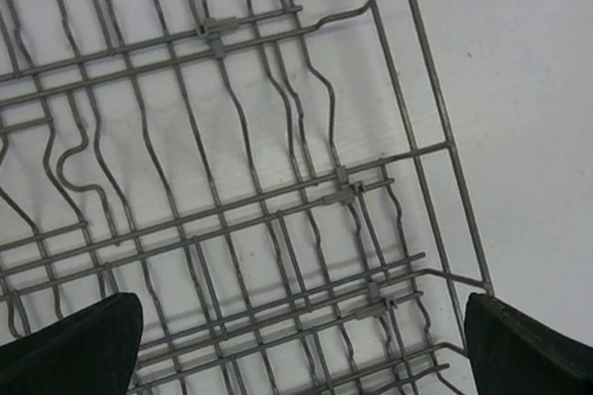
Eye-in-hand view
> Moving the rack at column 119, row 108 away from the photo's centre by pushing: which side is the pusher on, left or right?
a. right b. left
a.
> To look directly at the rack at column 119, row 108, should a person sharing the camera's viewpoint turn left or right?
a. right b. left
b.
